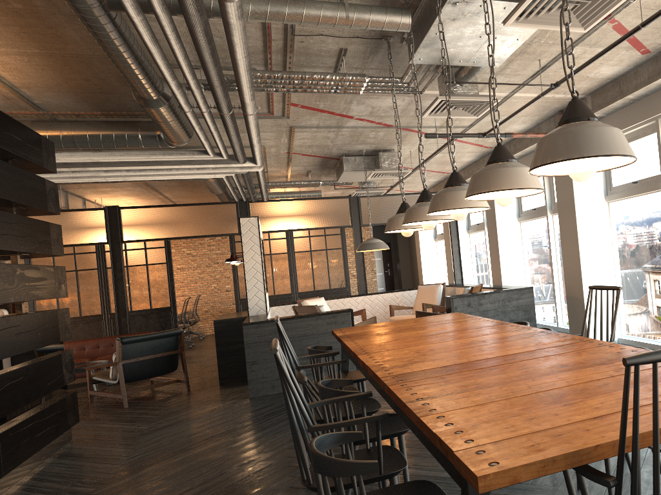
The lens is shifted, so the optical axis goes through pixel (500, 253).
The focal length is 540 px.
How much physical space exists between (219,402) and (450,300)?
280 cm

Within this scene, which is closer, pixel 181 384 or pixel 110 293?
pixel 181 384

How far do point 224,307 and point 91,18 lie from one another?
40.0 feet

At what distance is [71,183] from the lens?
6.92 meters

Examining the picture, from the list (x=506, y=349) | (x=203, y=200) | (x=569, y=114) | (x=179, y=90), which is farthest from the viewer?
(x=203, y=200)

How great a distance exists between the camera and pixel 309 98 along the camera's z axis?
5.56 metres

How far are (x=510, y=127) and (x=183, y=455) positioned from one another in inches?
219

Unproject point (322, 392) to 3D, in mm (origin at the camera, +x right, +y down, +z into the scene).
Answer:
(-870, 685, 2626)

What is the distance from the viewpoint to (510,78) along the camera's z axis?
5.57 m

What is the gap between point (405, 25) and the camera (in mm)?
3515

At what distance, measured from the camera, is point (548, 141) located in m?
1.70

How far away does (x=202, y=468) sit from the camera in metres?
3.77

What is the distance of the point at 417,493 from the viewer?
194 cm

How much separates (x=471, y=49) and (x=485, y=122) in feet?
10.6

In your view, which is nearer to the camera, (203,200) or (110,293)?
(110,293)

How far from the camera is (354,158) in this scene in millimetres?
8545

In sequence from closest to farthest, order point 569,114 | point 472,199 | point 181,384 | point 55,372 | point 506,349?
point 569,114 → point 472,199 → point 506,349 → point 55,372 → point 181,384

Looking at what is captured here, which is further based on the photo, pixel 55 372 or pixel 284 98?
pixel 284 98

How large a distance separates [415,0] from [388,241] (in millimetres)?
14742

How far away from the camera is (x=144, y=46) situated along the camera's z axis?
13.1ft

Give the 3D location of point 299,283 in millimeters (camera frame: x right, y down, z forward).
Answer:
(-4122, 624, 11019)

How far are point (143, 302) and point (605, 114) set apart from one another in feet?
29.6

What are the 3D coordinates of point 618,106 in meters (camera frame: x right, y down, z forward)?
(1.36, -1.70, 6.24)
